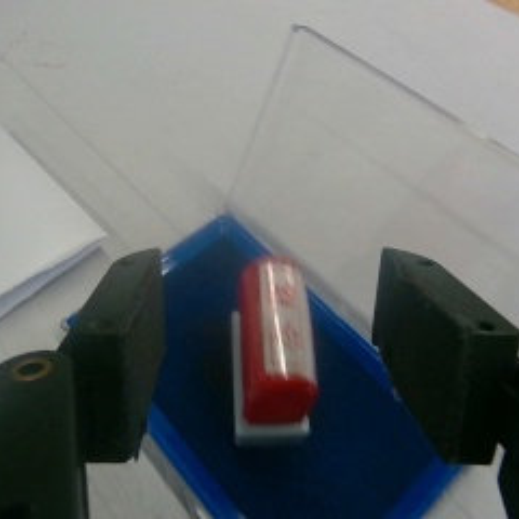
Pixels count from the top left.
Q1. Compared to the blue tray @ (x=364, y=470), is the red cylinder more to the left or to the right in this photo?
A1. left

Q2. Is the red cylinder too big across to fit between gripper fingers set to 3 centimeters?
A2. No.

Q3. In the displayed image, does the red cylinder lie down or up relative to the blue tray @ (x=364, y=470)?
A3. up

